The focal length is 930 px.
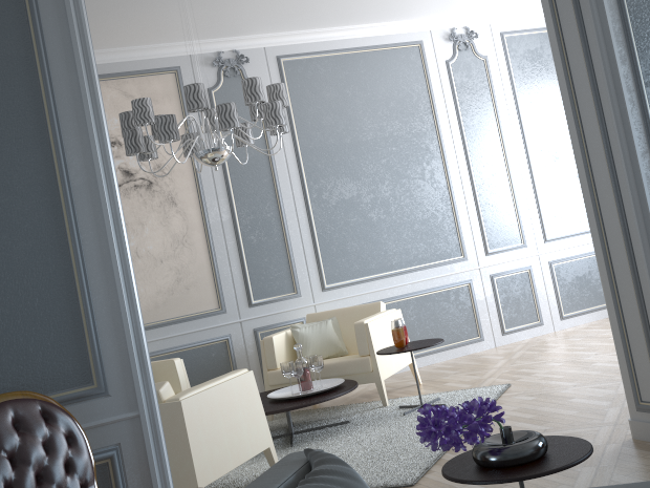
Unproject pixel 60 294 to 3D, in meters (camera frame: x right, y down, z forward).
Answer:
(-0.81, 0.15, 2.89)

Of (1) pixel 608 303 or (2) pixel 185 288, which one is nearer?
(1) pixel 608 303

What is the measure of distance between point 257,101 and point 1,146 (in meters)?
2.38

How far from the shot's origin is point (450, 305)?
24.5 feet

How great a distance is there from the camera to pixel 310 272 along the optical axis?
7074mm

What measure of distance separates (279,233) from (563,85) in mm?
3370

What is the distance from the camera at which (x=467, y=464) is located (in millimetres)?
2590

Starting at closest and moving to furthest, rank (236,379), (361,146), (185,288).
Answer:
(236,379) → (185,288) → (361,146)

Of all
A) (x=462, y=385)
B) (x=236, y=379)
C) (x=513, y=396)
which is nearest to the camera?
(x=236, y=379)

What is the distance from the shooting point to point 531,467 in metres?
2.43

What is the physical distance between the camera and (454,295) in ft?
24.6

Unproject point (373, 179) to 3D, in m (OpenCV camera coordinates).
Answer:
(0.39, -0.51, 7.32)

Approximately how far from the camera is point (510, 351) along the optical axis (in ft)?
23.8

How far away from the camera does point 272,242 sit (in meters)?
6.98

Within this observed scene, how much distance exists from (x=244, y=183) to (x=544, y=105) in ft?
9.21

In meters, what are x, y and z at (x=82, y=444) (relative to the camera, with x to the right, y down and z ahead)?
(-0.70, 0.58, 2.74)

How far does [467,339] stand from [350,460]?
307 centimetres

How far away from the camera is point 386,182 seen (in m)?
7.36

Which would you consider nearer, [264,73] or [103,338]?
[103,338]

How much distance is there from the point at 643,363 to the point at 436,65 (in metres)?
4.26

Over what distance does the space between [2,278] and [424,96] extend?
17.1 feet

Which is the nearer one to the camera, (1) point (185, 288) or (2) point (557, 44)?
(2) point (557, 44)

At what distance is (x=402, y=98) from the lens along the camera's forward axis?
747 cm
